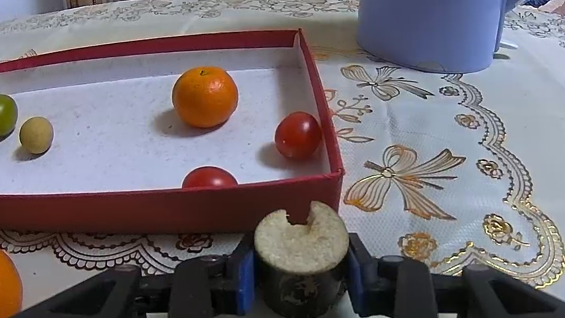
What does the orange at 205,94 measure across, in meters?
approximately 0.043 meters
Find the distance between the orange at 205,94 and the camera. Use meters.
approximately 0.234 meters
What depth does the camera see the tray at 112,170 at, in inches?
approximately 8.5 inches
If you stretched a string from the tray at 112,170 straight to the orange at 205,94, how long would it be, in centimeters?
approximately 7.4 centimeters
